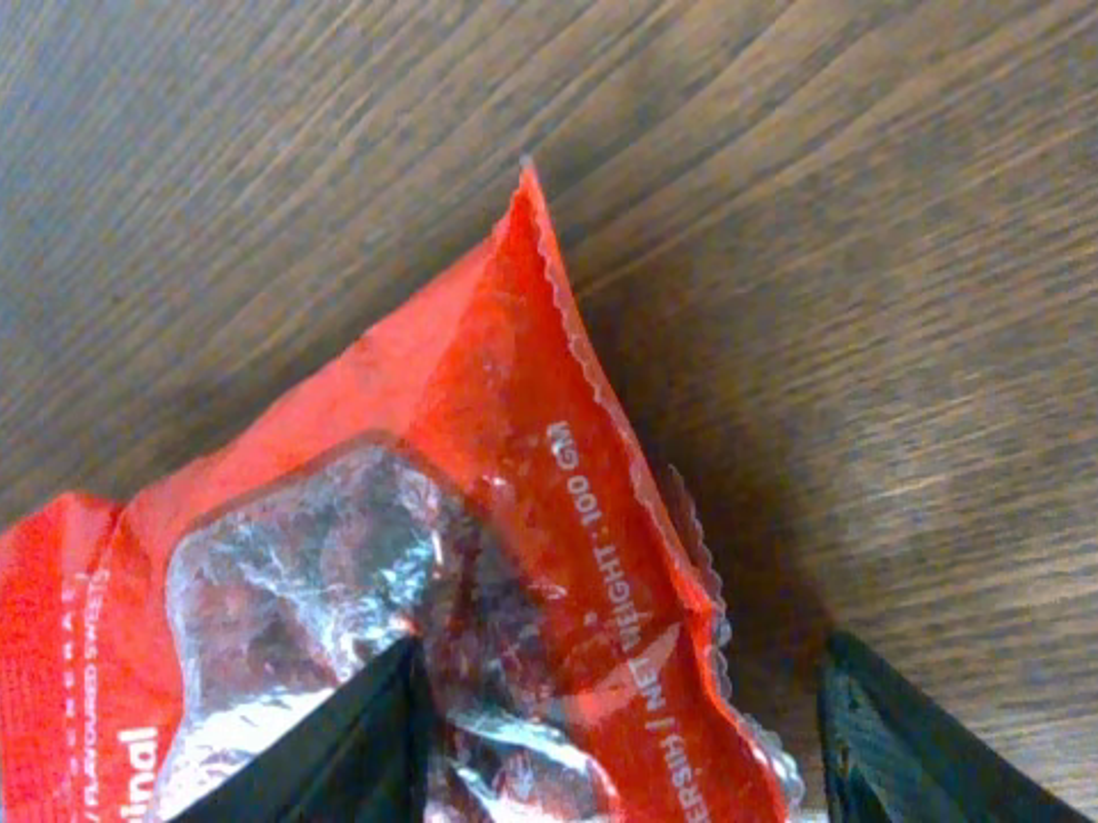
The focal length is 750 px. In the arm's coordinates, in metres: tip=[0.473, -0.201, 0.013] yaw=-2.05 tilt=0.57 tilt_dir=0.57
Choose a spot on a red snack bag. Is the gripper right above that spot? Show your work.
Red snack bag: pixel (428, 504)
Where the gripper would land: (623, 675)
Offset right in the image ~ -0.014 m
Offset up in the image ~ 0.025 m
Image right, in the arm's axes = (cos(yaw), sin(yaw)) = (cos(-2.05), sin(-2.05)) = (-0.461, -0.887)
Image up, in the arm's axes = (-sin(yaw), cos(yaw)) = (0.887, -0.461)
Move = offset right * image right + offset up * image up = -0.014 * (-0.461, -0.887) + 0.025 * (0.887, -0.461) = (0.029, 0.001) m
New position = tip + move = (0.473, -0.201) + (0.029, 0.001) = (0.502, -0.200) m
Distance to move = sqrt(0.029**2 + 0.001**2) = 0.029 m
Lined up (within 0.02 m)? 0.029 >= 0.02, so no
